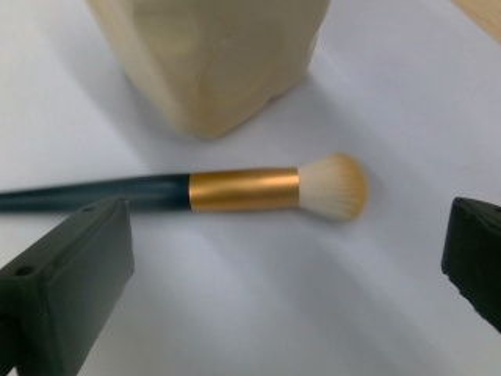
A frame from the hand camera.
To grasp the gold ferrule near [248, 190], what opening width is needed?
About 1.6 cm.
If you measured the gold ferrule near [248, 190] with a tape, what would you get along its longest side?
About 4.5 cm.
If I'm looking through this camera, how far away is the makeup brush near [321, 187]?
About 13.8 cm.
